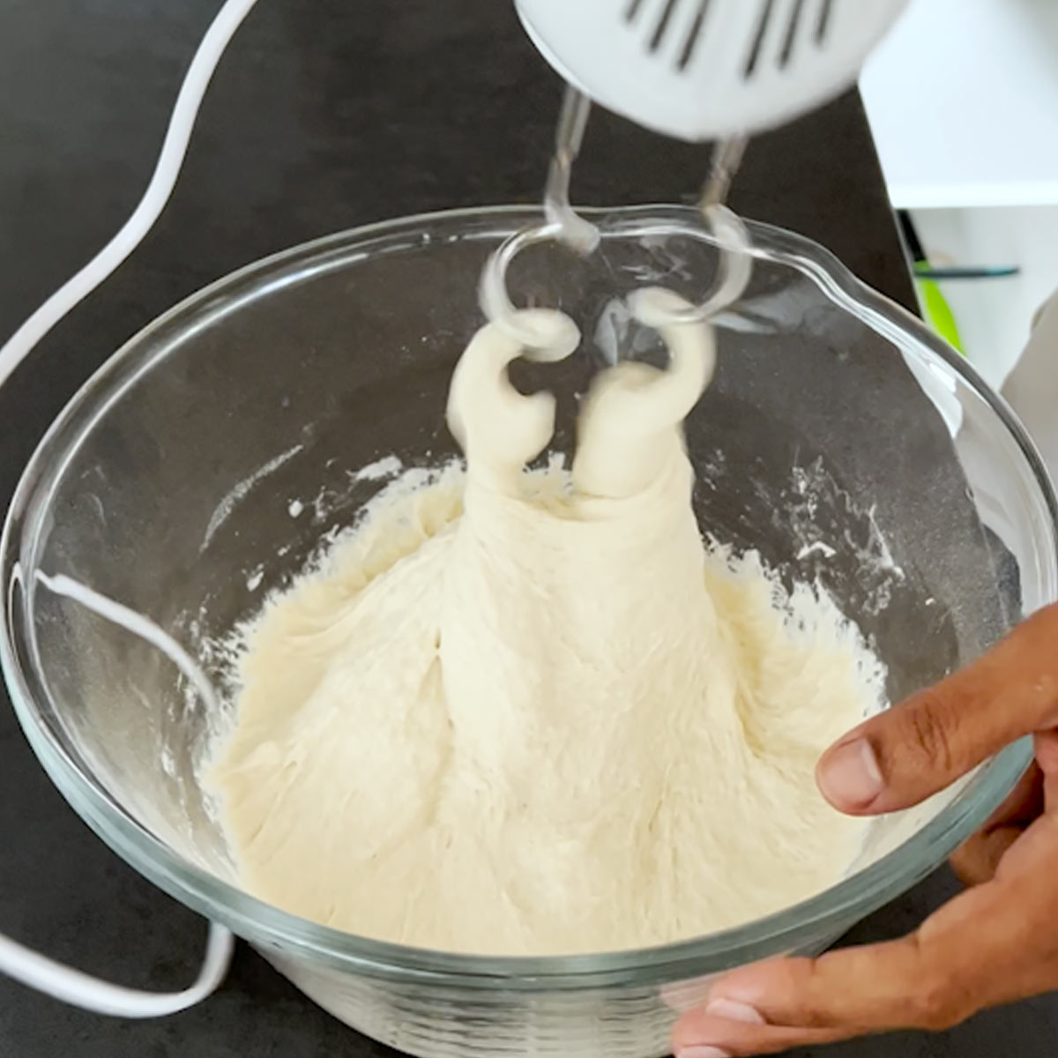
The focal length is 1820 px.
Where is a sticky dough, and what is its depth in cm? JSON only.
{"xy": [541, 694], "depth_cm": 47.9}
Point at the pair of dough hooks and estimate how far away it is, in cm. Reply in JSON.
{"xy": [591, 237], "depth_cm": 49.1}
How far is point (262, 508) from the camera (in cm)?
53.3
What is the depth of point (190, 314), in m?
0.494
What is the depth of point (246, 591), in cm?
53.4
